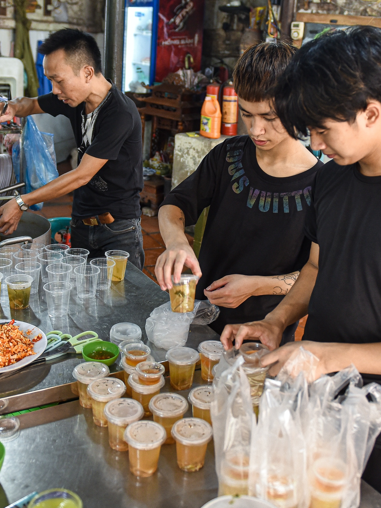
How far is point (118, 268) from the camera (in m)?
2.541
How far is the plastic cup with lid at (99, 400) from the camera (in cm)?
155.7
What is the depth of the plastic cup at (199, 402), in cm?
152.9
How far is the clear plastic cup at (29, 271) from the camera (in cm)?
240.2
